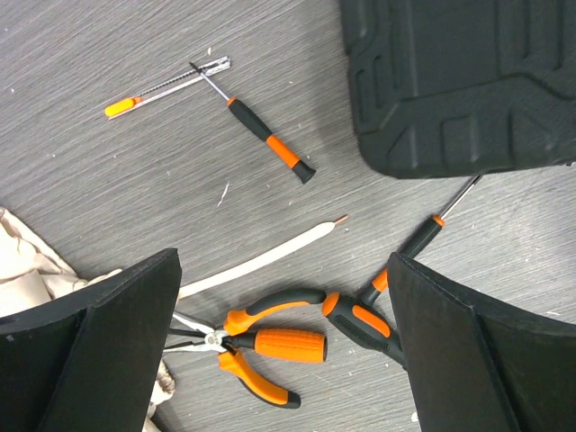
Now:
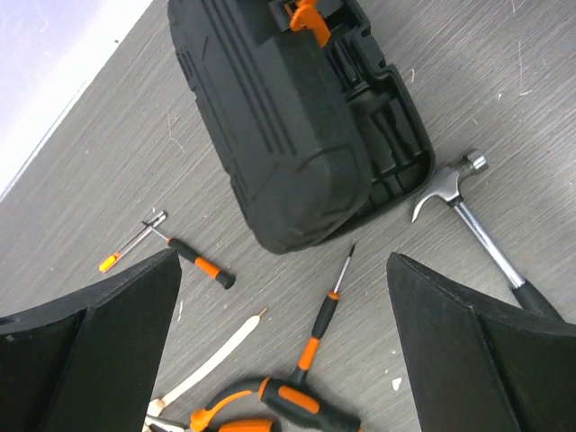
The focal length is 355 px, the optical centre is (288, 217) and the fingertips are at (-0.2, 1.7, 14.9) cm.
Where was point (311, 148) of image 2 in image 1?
out of view
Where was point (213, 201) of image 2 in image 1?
[309, 65]
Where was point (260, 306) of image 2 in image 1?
[338, 213]
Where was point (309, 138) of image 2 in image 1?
out of view
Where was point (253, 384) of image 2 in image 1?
[309, 296]
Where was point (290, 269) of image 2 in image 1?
[390, 179]
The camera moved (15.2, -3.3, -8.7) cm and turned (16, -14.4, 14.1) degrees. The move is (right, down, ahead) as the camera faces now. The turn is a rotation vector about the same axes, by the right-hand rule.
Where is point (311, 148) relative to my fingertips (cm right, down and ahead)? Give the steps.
Same point in image 1: out of view, so can't triangulate
Depth by eye ≈ 19.0 cm
Right of the camera = (x − centre x) × depth / focal length = (311 − 288) × 19.0 / 355 = 1.2 cm
Down from the camera = (y − centre y) × depth / focal length = (148 − 217) × 19.0 / 355 = -3.7 cm
Offset = (right, down, depth) − fingertips = (1.2, -3.7, 19.0) − (-0.2, 1.7, 14.9) = (1.4, -5.4, 4.1) cm
Between the fingers? no
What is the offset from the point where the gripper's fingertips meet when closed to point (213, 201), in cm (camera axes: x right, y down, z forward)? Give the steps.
Same point in image 1: (309, 65)
Lens distortion: small
Corrected for the turn = (309, 65) rotated by (-16, 14.4, -14.1) degrees = (371, 157)
Shift in x = 371 − 213 = 158 px
Pixels from centre = 371 − 288 = 83 px
Depth = (focal length × move right − pixels from centre × move ahead) / shift = (355 × 15.2 − 83 × (-8.7)) / 158 = (5396 − (-722.1)) / 158 = 6118.1 / 158 = 38.7 cm
Right of the camera = (x − centre x) × depth / focal length = (213 − 288) × 38.7 / 355 = -8.2 cm
Down from the camera = (y − centre y) × depth / focal length = (201 − 217) × 38.7 / 355 = -1.7 cm
Offset = (right, down, depth) − fingertips = (-8.2, -1.7, 38.7) − (-0.2, 1.7, 14.9) = (-8.0, -3.4, 23.8) cm
Between the fingers? no
